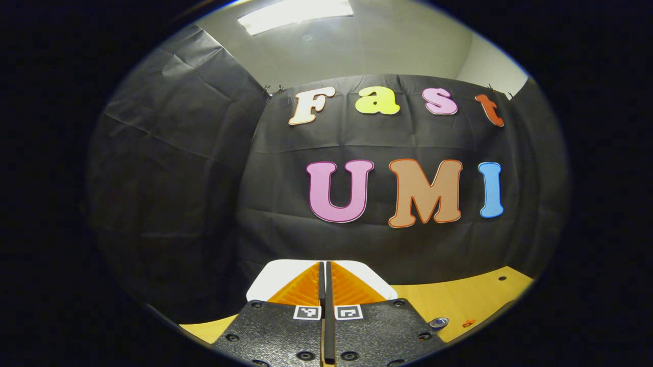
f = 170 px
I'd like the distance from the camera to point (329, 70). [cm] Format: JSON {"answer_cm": 131.4}
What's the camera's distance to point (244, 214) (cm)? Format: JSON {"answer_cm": 78.4}
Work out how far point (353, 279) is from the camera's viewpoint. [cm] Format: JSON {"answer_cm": 10.7}
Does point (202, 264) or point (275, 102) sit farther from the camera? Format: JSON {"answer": "point (275, 102)"}
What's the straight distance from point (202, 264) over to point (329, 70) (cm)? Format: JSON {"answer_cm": 207.2}
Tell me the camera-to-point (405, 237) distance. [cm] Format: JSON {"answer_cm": 55.7}
